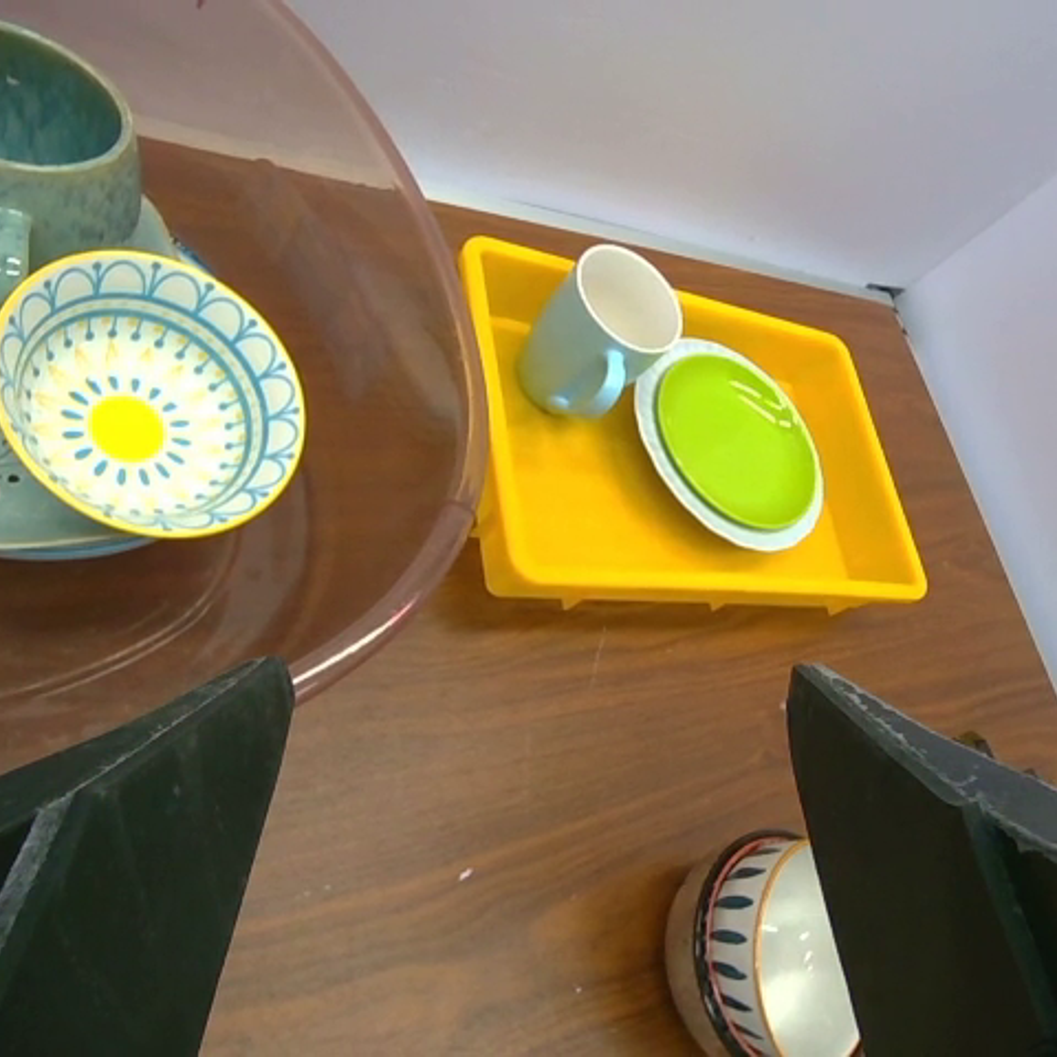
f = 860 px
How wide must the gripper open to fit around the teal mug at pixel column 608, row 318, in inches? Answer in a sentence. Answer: Edge to edge, the teal mug at pixel column 608, row 318 spans 3.0 in.
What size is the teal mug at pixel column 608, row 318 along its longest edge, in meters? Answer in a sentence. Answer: Taking its longest dimension, the teal mug at pixel column 608, row 318 measures about 0.119 m.
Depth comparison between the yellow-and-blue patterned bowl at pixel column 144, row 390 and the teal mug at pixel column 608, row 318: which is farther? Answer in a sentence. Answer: Ranking the yellow-and-blue patterned bowl at pixel column 144, row 390 and the teal mug at pixel column 608, row 318 by depth, the farther comes out as the teal mug.
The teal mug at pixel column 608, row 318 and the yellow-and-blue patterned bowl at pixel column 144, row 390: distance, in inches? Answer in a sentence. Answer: The estimated distance from the yellow-and-blue patterned bowl at pixel column 144, row 390 to the teal mug at pixel column 608, row 318 is 11.5 in.
